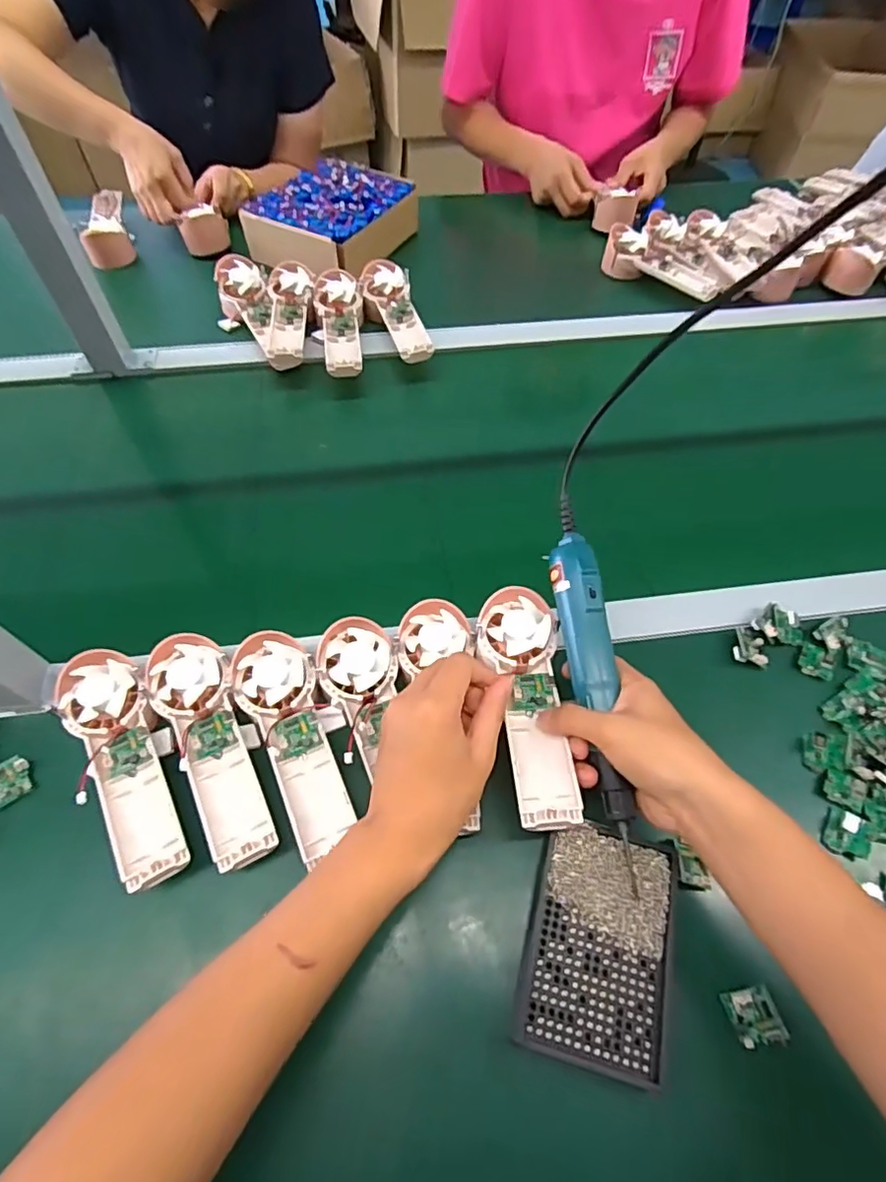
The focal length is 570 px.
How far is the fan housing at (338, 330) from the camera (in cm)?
71.4
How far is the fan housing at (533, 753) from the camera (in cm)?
42.0
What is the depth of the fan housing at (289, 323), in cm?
72.5
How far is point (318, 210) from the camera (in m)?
0.79
